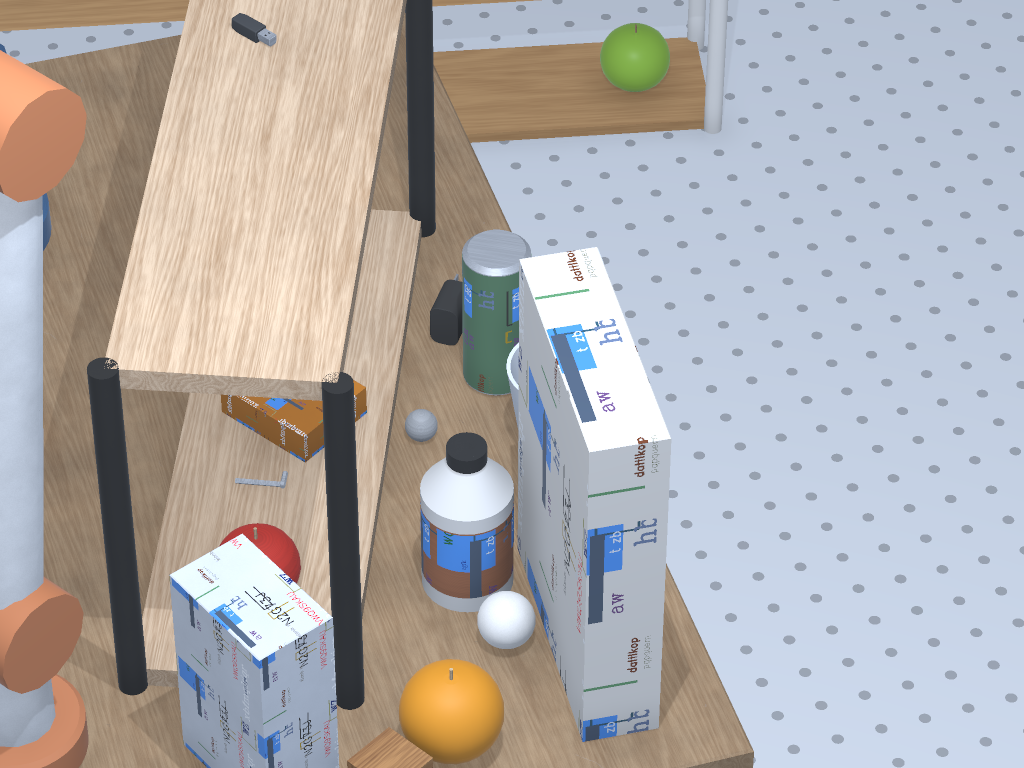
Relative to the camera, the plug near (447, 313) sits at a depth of 10.0 feet.
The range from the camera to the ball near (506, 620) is 9.2 feet.
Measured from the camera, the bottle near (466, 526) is 9.2 feet away.
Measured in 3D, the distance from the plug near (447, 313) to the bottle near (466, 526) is 1.0 feet.
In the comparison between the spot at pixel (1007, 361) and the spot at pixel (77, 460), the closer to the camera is the spot at pixel (77, 460).
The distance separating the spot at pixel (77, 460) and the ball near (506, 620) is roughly 1.3 feet.
